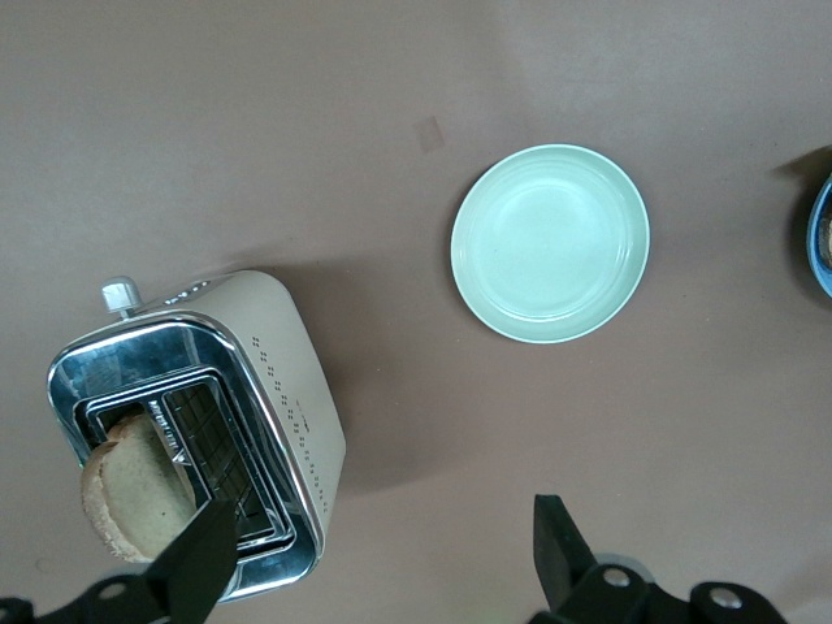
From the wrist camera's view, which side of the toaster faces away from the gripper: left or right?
left
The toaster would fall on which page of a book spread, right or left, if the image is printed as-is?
left
